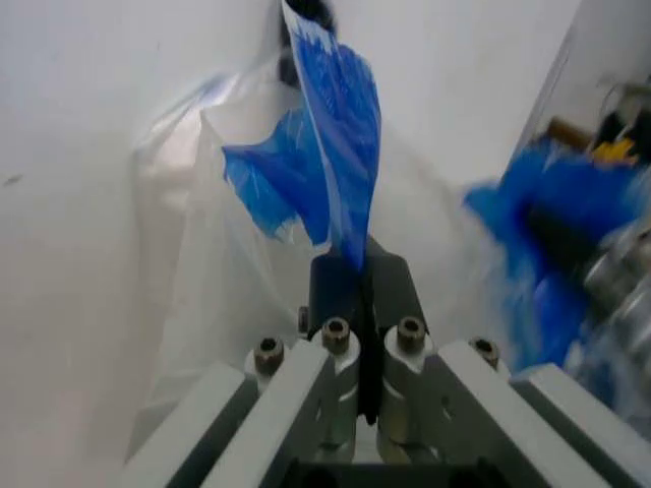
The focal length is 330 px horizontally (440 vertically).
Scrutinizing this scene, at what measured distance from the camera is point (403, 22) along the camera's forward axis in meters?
0.394

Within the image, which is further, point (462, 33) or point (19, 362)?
point (462, 33)

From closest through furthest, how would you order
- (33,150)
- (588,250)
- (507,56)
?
(588,250)
(33,150)
(507,56)

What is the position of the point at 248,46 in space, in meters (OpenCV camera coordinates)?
(-0.072, -0.147, 0.319)

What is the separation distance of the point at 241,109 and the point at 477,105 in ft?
1.302

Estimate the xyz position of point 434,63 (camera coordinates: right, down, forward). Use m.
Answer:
(0.152, -0.188, 0.445)

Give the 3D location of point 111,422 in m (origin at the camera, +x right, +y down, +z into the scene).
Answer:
(-0.276, 0.170, 0.426)

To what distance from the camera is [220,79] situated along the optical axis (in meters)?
0.319

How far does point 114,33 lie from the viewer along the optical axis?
0.867 feet

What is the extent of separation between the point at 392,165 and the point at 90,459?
514 millimetres

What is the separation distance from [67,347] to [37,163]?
16.1cm

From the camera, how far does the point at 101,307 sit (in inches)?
13.99

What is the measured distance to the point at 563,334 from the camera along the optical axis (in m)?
0.163

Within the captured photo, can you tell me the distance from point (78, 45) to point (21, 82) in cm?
4.6

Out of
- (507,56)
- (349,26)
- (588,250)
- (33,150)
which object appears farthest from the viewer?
(507,56)

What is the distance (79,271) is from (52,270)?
22 millimetres

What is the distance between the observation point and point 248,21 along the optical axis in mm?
311

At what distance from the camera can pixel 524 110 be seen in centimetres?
59.9

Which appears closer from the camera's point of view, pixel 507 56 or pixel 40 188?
pixel 40 188

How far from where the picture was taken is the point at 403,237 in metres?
0.574

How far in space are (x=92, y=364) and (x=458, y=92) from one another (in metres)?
0.558

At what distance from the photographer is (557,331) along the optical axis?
0.536 ft
